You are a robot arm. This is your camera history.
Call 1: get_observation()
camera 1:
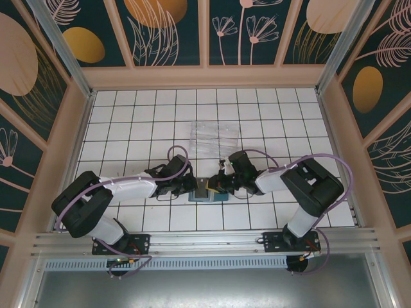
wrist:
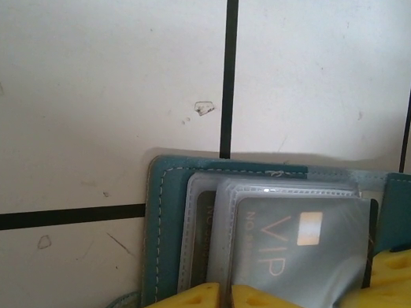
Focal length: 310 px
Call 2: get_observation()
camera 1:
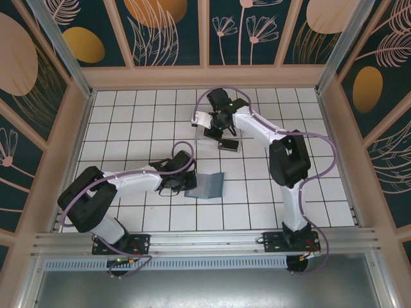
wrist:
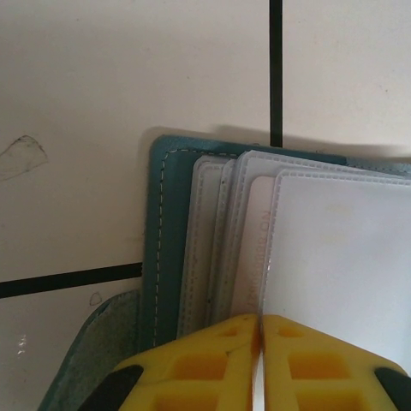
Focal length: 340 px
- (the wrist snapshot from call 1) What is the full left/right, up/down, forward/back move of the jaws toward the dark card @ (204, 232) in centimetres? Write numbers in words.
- one centimetre left / two centimetres up / one centimetre forward
